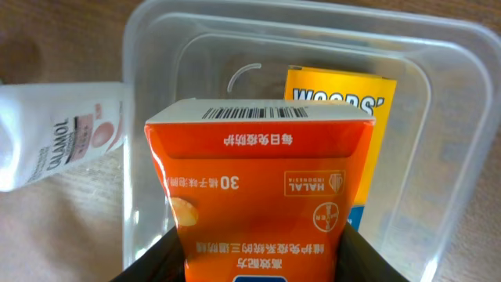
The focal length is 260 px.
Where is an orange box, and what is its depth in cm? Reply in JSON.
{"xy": [260, 159], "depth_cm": 7.3}
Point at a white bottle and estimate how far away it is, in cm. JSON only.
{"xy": [61, 117], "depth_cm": 14.6}
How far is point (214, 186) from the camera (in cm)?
7.5
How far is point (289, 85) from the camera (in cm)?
13.9
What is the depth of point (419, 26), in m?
0.160
